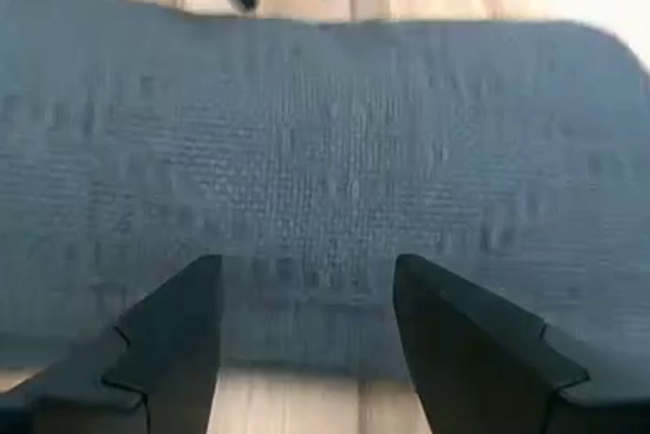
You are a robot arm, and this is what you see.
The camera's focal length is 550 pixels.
What 3D move, in the hand's own frame, puts the fingertips on the textured weave, in centimeters? -> 6.4 cm left / 2.4 cm up / 2.0 cm forward.
